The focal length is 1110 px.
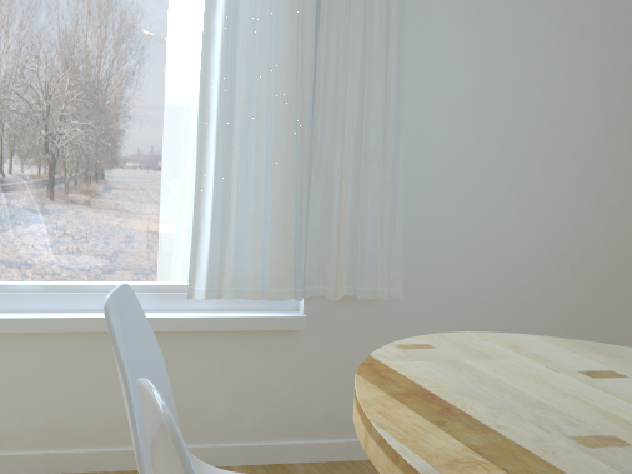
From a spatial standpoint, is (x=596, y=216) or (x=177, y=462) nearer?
(x=177, y=462)

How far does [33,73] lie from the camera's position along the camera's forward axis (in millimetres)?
3701

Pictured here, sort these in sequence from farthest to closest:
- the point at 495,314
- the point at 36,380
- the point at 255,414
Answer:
the point at 495,314
the point at 255,414
the point at 36,380

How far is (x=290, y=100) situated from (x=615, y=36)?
1.38 meters

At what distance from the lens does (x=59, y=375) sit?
3.76 m

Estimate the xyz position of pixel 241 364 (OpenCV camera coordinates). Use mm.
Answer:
(-266, 452, 3969)

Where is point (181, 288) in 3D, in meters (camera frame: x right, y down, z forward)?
(-0.48, 0.18, 3.95)

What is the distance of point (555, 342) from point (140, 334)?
108 centimetres

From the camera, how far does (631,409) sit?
217cm

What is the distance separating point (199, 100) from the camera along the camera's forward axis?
378 centimetres

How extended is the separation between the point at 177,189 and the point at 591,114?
1.63 m

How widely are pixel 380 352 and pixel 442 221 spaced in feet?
5.45

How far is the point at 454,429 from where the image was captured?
196 centimetres

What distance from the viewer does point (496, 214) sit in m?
4.23

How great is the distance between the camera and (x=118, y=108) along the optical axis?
3808 mm

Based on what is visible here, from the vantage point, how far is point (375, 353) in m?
2.55

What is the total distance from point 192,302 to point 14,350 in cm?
64

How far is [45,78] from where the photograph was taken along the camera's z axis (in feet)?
12.2

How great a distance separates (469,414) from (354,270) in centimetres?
190

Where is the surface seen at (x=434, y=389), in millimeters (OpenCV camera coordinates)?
(234, 302, 2239)

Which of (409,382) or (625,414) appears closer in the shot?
(625,414)

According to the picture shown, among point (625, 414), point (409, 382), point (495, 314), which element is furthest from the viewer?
point (495, 314)

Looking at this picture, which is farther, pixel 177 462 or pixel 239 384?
pixel 239 384
